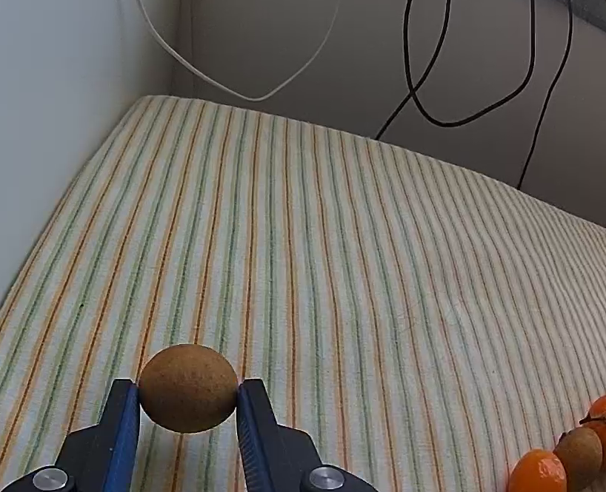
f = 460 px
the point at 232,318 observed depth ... 6.6 inches
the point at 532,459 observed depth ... 5.6 inches
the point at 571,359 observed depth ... 8.3 inches
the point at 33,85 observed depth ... 5.3 inches
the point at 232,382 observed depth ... 4.6 inches
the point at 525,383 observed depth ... 7.5 inches
